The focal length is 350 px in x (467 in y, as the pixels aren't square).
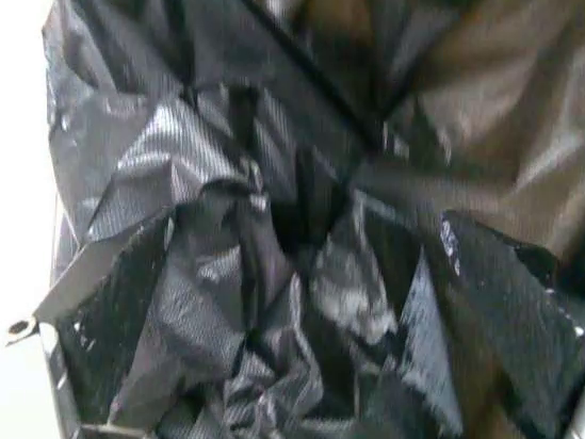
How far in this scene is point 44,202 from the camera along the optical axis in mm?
217

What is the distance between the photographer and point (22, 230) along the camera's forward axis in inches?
8.46

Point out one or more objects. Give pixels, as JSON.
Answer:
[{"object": "bag", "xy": [302, 249]}]

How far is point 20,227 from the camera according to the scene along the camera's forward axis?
21.4 centimetres

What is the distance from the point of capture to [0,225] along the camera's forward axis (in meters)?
0.21

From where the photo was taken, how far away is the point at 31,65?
0.20 meters

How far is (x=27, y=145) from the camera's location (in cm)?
20.6
